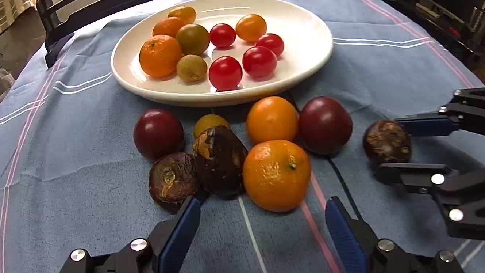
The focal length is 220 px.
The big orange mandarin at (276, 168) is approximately 1.5 inches in width.
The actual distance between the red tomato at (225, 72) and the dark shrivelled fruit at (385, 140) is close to 5.4 inches.
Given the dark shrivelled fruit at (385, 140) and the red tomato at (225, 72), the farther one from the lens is the red tomato.
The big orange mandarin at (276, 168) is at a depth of 4.7 inches.
